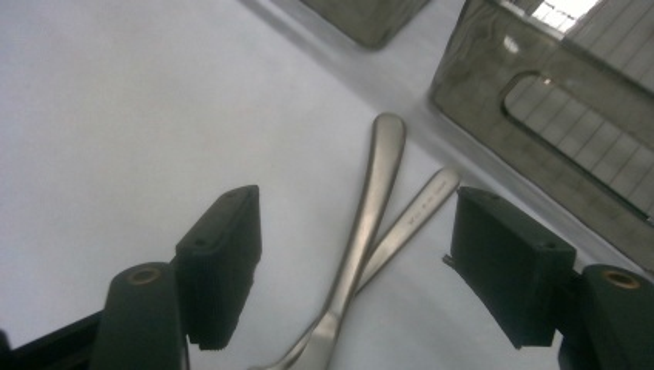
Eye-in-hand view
> Based on this photo, what's the distance between the fork handle located at (381,171) and the knife handle located at (417,210)?
0.027 m.
> Which is the far one, the point at (556,33) or the knife handle located at (417,210)?
The knife handle located at (417,210).
> distance from camera to the fork handle located at (381,171)?
0.174 m.
> Compared with the point at (133,252), is the point at (511,43) closer to the camera? Yes or no?
Yes.
> Give me the depth of the point at (179,282).
0.067 m.
> How far apart are the point at (179,282) and the point at (141,154) in real space, point to point?
0.145 m.
> Depth reading at the point at (543,307)?
0.069 m.
> From the camera, how far is the point at (306,284)?
0.164 m.
